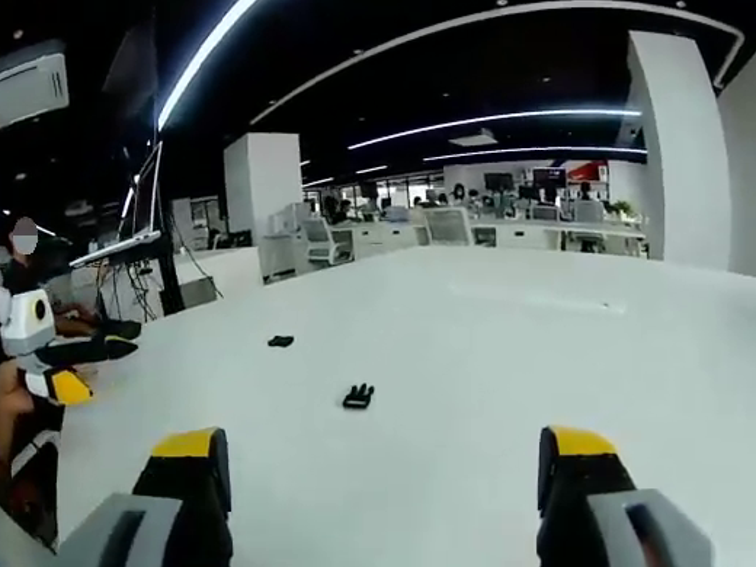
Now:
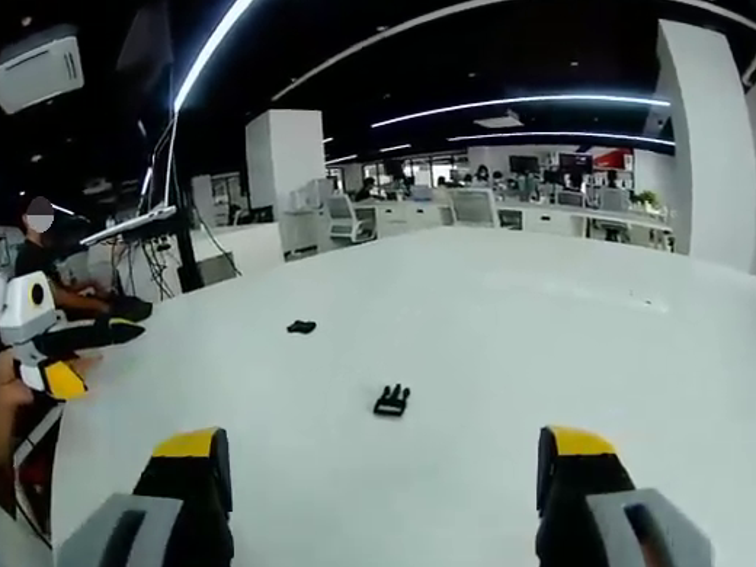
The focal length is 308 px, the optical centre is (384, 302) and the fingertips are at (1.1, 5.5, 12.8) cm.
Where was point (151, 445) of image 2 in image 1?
[150, 446]
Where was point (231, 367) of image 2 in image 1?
[219, 377]
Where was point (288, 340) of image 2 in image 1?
[270, 354]
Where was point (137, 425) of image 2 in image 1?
[132, 431]
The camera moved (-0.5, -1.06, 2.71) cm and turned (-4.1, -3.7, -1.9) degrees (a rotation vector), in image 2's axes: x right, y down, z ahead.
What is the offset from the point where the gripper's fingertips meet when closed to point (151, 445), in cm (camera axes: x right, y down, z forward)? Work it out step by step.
Same point in image 1: (150, 446)
Lens distortion: noticeable, but triangulation still works here
With the camera's turn undone = (150, 446) rotated by (4.1, 3.7, 1.9) degrees = (182, 407)
Disparity in y = 407 - 445 = -38 px
Pixels from centre = 407 - 302 = 105 px
Depth = (focal length * move down - pixels from centre * move ahead) / disparity = (308 * (-1.06) - 105 * 2.71) / (-38) = (-326.48 - 284.55) / (-38) = -611.03 / (-38) = 16.1 cm
Right of the camera ≈ -17.3 cm
Down from the camera ≈ 10.7 cm
From the fingertips = (right, down, depth) - fingertips = (-17.3, 10.7, 16.1) - (1.1, 5.5, 12.8) = (-18.4, 5.2, 3.3) cm
Between the fingers? no
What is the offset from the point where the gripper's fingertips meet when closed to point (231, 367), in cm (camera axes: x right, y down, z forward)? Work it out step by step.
Same point in image 1: (219, 377)
Lens distortion: too large to triangulate
Depth ≈ 28.7 cm
Right of the camera ≈ -15.8 cm
Down from the camera ≈ 6.7 cm
From the fingertips = (right, down, depth) - fingertips = (-15.8, 6.7, 28.7) - (1.1, 5.5, 12.8) = (-16.9, 1.2, 15.9) cm
Between the fingers? no
